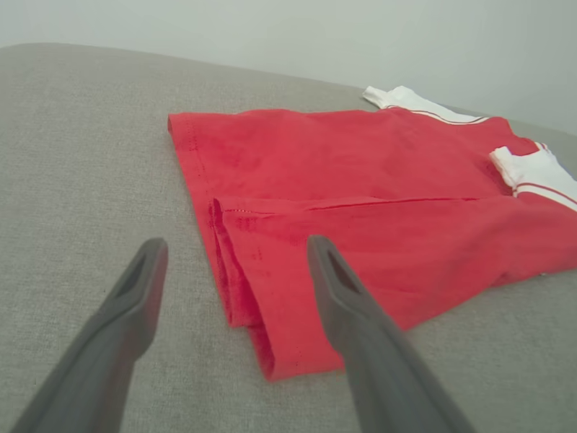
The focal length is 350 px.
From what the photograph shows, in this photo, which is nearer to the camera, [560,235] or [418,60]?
[560,235]

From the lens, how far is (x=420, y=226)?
0.26 metres

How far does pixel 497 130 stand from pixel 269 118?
29.9 centimetres

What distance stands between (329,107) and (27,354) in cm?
36.3

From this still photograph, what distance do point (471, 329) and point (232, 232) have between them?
0.559ft

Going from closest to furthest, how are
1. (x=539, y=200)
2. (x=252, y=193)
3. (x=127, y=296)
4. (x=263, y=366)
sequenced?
(x=127, y=296) → (x=263, y=366) → (x=252, y=193) → (x=539, y=200)

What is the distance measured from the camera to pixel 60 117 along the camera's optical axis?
28.8cm

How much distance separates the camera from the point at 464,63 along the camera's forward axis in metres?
0.68

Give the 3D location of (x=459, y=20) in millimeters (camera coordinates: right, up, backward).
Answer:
(287, 331, -624)

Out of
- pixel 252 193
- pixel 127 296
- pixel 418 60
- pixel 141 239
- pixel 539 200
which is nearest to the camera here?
pixel 127 296

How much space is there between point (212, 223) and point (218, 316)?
64 millimetres

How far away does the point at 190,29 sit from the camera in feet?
1.96

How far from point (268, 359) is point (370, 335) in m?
0.13

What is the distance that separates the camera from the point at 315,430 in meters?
0.18

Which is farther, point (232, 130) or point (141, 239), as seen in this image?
point (232, 130)

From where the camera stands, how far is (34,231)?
0.20m

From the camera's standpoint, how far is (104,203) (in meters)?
0.23

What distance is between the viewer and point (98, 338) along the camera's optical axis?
0.220 ft

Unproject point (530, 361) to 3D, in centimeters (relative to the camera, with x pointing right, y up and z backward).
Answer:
(15.8, -9.5, -24.3)

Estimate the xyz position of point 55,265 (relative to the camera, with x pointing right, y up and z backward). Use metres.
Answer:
(-0.138, -0.030, -0.194)

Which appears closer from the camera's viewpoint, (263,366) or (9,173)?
(263,366)

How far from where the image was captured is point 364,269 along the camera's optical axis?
0.22m

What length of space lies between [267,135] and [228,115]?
0.04m
